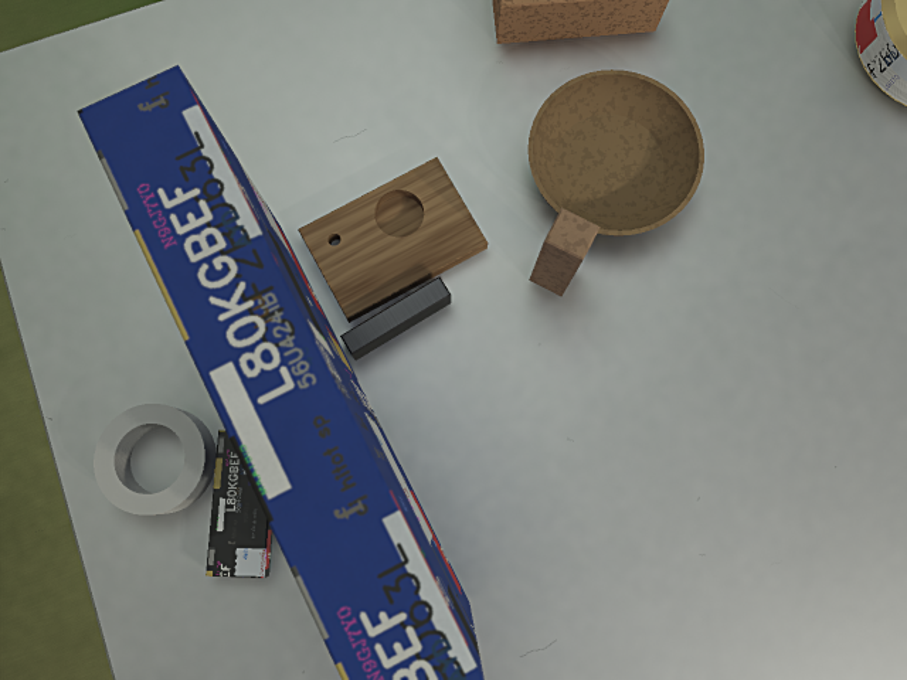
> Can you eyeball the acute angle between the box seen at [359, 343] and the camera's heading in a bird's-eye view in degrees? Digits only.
56
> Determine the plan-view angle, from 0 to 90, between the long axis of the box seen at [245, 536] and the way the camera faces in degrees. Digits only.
0
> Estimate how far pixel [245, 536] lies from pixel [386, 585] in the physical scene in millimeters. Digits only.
165
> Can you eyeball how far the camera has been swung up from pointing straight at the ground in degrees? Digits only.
11
